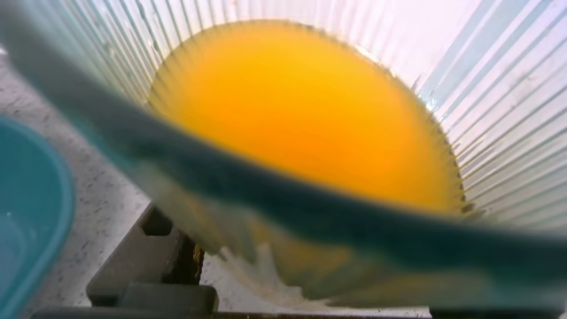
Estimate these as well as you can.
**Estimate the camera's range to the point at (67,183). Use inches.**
about 5.9in

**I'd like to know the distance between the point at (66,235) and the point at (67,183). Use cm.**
about 2.7cm

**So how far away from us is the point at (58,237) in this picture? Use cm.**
about 13.7cm

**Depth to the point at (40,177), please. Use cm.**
about 16.1cm

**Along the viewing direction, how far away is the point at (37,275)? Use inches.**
about 5.0in

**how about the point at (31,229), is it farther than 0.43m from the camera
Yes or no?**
no

